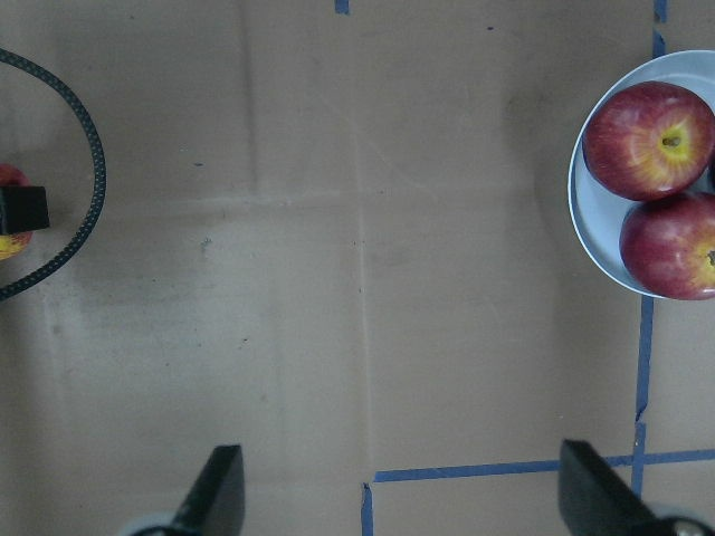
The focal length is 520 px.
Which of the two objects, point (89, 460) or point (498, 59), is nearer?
point (498, 59)

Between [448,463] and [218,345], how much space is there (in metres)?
0.220

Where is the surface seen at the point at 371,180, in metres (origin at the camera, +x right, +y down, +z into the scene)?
(0.010, -0.069, 0.399)

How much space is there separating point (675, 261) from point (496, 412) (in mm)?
182

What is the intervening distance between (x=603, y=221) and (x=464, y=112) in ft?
0.450

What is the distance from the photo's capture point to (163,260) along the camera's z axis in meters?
0.405

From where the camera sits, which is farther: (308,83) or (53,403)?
(53,403)

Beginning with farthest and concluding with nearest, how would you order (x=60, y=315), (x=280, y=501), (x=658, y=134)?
1. (x=280, y=501)
2. (x=60, y=315)
3. (x=658, y=134)

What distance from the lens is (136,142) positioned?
1.274ft

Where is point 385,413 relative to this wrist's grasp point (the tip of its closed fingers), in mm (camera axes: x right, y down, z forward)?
(10, 63, 275)

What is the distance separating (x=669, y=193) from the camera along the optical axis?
34.2cm

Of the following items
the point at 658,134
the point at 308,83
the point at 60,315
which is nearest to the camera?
the point at 658,134

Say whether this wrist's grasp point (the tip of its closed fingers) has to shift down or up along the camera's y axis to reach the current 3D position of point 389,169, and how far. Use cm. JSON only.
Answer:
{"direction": "up", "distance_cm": 13.5}

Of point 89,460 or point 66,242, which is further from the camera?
point 89,460

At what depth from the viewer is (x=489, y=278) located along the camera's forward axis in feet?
1.366

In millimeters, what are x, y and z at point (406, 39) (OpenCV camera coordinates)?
(35, -169, 380)

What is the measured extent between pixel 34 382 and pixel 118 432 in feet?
0.259

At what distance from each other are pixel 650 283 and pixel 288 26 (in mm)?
320

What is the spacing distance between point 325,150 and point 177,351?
200mm

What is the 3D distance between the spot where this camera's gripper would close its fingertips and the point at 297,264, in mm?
263

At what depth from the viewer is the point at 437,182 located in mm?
401

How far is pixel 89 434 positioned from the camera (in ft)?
1.411

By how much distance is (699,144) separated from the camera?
0.332m

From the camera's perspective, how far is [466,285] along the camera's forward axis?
0.417m

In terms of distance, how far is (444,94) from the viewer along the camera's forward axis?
0.388 m

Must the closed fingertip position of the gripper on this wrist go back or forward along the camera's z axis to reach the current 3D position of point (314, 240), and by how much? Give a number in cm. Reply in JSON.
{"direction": "forward", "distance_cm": 24.6}

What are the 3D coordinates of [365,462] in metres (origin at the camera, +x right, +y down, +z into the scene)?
(0.006, 0.165, 0.443)
